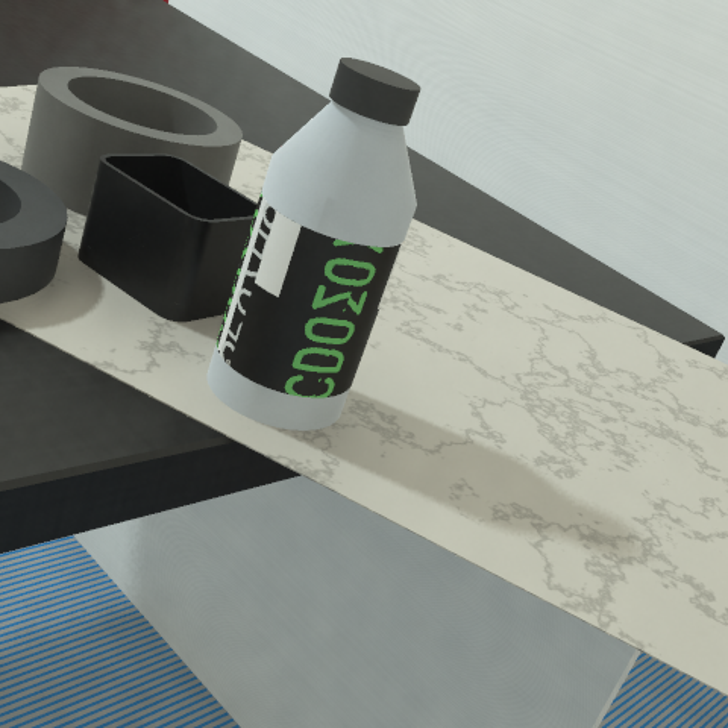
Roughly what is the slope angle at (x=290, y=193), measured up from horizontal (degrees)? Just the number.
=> 90
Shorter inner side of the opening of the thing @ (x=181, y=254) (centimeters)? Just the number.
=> 4.5
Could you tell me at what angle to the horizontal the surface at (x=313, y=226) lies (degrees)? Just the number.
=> 89
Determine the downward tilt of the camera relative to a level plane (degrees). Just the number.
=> 25
